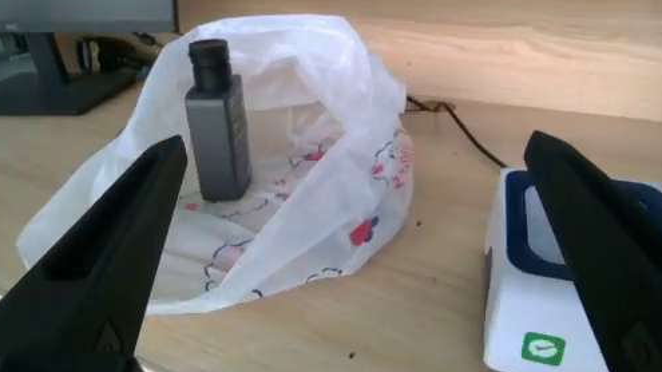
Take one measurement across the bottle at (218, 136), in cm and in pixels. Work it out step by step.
Physical span ~ 14.3 cm
Edges: (207, 41), (226, 200)
Span in pixels = sqrt((226 - 207)**2 + (200 - 41)**2) = 160 px
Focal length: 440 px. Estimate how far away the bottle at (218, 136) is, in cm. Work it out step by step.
Distance from the camera = focal length * physical span / span in pixels = 440 * 14.3 / 160 = 39.3 cm
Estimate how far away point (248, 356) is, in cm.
25.7
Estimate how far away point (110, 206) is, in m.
0.091
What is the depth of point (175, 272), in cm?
30.2
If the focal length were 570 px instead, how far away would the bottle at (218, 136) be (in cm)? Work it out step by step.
Distance from the camera = focal length * physical span / span in pixels = 570 * 14.3 / 160 = 50.9 cm
